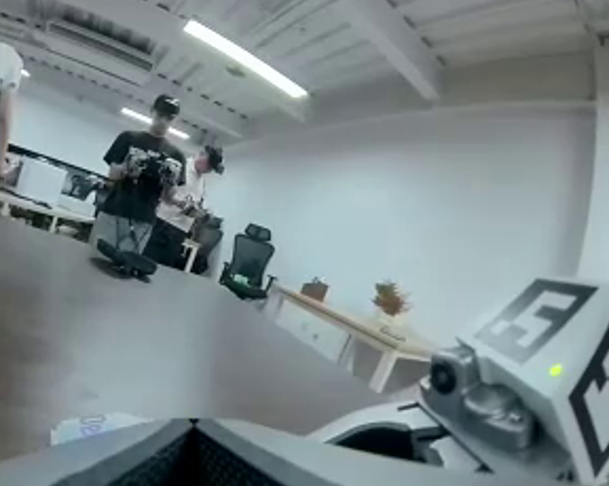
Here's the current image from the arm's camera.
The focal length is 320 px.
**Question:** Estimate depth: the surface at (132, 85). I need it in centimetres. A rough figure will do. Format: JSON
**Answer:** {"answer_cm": 409}

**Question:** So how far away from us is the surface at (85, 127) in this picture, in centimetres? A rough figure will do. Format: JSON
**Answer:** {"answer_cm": 421}

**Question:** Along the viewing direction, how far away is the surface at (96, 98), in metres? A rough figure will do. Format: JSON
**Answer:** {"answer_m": 4.19}

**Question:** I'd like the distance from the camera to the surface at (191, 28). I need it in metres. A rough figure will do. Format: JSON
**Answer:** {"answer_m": 2.09}

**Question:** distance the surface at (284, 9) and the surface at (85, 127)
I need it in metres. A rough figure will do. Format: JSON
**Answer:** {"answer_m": 3.78}

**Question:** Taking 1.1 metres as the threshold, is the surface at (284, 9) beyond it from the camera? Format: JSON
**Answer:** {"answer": true}

